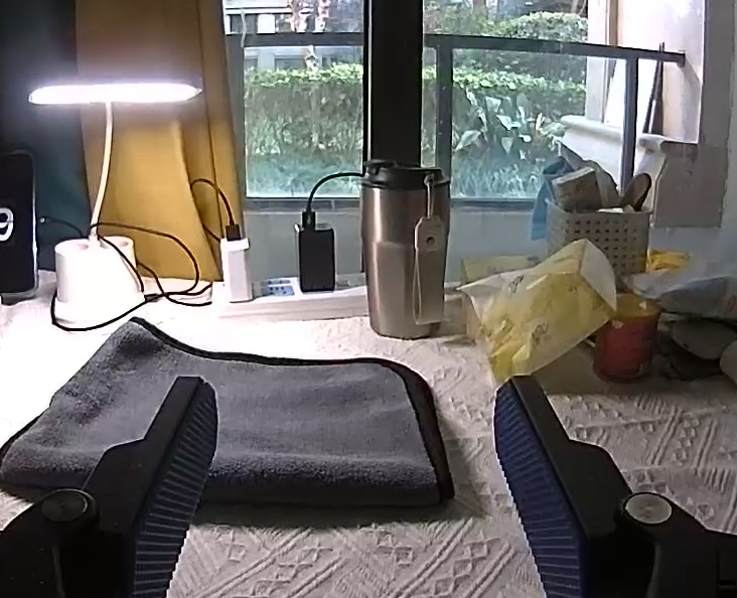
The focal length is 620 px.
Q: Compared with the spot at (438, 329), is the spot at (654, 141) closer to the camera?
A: nope
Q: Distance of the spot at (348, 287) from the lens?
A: roughly 2.2 ft
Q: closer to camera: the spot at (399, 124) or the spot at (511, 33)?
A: the spot at (399, 124)
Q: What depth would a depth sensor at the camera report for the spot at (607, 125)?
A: roughly 8.1 ft
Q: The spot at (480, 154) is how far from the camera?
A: roughly 8.1 ft
